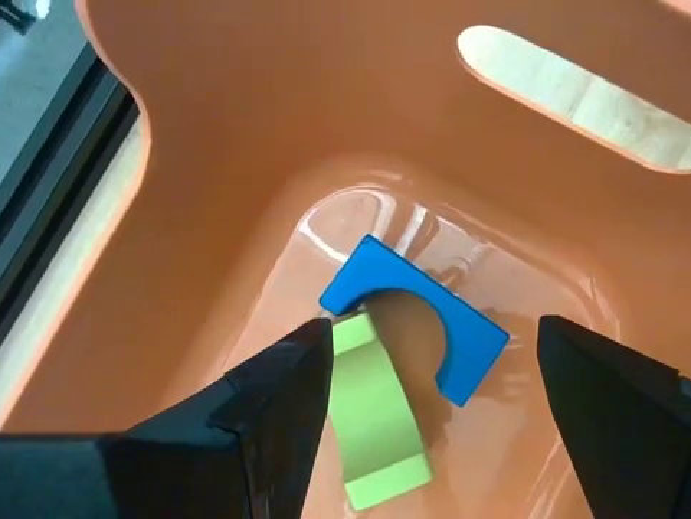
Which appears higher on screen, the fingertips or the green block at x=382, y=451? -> The fingertips.
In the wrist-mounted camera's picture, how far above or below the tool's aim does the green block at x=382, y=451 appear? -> Down: 58 mm.
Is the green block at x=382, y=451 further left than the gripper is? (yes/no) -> Yes.
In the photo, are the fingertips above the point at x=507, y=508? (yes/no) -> Yes.
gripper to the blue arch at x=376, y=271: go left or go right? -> Left.
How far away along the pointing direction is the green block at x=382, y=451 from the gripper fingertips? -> Roughly 30 mm.
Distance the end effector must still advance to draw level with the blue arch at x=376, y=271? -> Roughly 51 mm.
